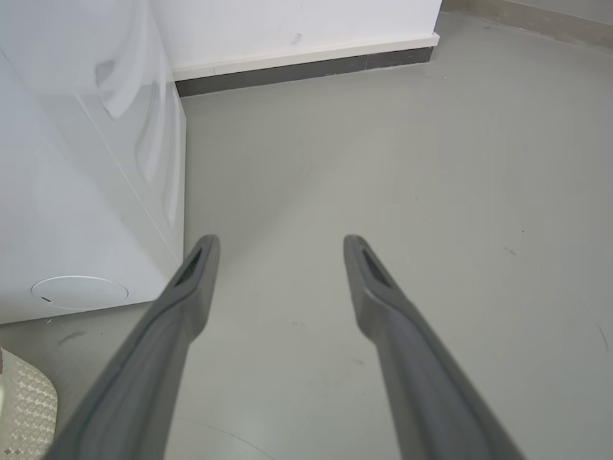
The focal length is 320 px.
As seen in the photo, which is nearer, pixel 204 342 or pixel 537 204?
pixel 204 342

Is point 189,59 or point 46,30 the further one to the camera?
point 189,59

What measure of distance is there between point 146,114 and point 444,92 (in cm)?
69.9

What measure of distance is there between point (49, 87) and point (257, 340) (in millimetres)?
379

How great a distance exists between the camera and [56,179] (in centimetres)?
23.8

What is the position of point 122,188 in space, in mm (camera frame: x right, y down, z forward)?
(-191, -43, 309)

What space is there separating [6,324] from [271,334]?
1.359 ft

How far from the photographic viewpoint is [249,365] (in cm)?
43.1

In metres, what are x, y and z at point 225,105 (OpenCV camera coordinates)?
(-0.207, -0.321, 0.783)

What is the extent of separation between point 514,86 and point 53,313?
107.3 centimetres

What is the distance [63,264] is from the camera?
0.328 m

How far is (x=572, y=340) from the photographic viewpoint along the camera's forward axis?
0.459 m

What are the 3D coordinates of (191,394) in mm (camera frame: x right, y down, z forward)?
(-154, 221, 408)

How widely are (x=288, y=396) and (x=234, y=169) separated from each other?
1.438 feet

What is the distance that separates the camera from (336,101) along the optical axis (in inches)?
30.66

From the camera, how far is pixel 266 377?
1.389ft

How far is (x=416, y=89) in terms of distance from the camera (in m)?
0.805

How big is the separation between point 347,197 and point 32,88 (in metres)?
0.494

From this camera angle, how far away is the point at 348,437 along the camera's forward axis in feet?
1.269

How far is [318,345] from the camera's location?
0.450m

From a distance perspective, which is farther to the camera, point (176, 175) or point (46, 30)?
point (176, 175)

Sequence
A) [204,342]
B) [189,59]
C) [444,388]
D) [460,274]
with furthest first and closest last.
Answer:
[189,59], [460,274], [204,342], [444,388]

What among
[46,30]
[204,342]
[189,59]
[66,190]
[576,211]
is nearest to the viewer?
[46,30]
